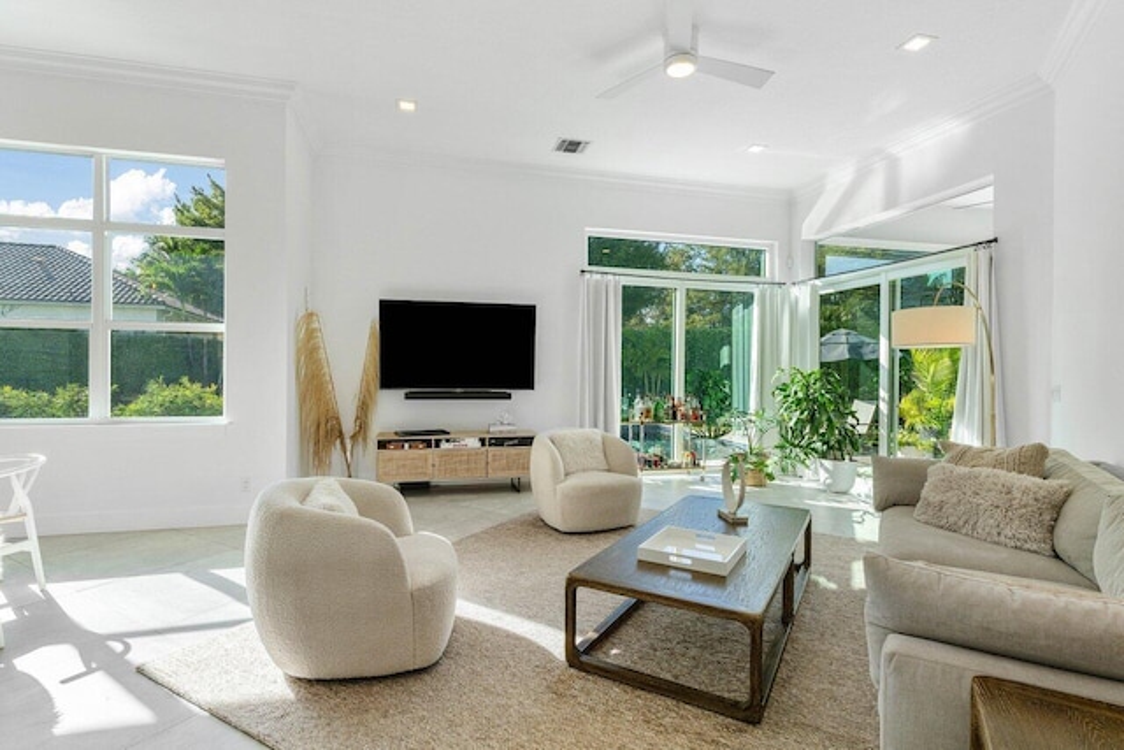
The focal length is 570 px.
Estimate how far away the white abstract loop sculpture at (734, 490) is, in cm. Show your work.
Edge pixels: (731, 458), (731, 514)
Actual span ≈ 31.2 cm
Span in the image = 514 − 458 = 56 px
Depth = focal length × actual span ÷ span in the image = 570 × 31.2 ÷ 56 = 317.6 cm
